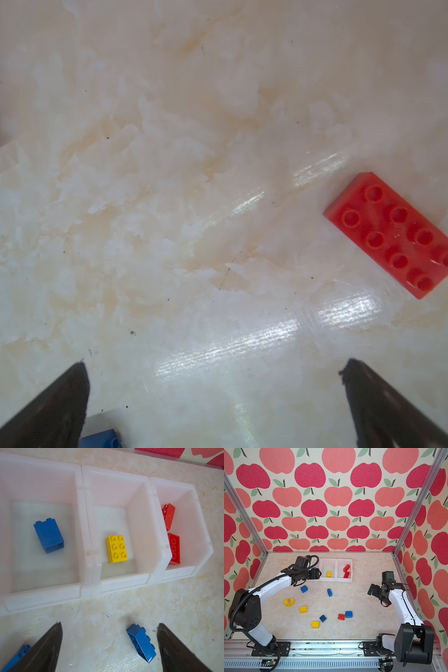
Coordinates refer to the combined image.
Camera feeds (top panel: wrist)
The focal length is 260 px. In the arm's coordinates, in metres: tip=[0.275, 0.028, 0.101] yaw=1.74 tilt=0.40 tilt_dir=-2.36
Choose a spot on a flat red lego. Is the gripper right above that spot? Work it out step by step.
Flat red lego: pixel (395, 235)
Spot straight below the gripper: (244, 285)
Gap right in the image ≈ 0.083 m
Gap up in the image ≈ 0.038 m
Image right, in the arm's axes = (cos(yaw), sin(yaw)) = (cos(1.74), sin(1.74)) = (-0.168, 0.986)
Image up, in the arm's axes = (-sin(yaw), cos(yaw)) = (-0.986, -0.168)
Move = gap right × image right + gap up × image up = 0.083 × (-0.168, 0.986) + 0.038 × (-0.986, -0.168) = (-0.051, 0.075) m
Target = tip + move = (0.275, 0.028) + (-0.051, 0.075) = (0.224, 0.103) m
Length of the move = √((-0.051)² + 0.075²) = 0.091 m
Lined up (within 0.02 m)? 0.091 ≥ 0.02, so no
